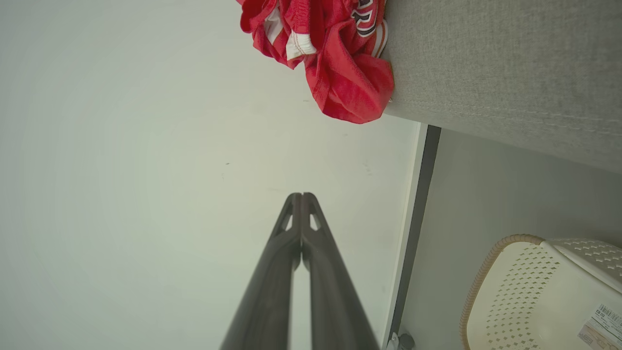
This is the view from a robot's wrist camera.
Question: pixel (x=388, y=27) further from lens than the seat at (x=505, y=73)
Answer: yes

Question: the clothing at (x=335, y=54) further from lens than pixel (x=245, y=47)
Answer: no

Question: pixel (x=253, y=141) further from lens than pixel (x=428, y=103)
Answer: yes

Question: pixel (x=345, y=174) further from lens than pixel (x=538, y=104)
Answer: yes

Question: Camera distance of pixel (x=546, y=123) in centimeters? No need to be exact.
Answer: 14 cm

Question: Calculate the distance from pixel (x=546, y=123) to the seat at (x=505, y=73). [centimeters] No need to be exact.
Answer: 4 cm

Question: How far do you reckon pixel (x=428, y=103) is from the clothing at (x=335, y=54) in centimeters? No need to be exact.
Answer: 11 cm

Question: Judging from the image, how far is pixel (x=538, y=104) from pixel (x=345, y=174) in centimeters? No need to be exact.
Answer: 58 cm

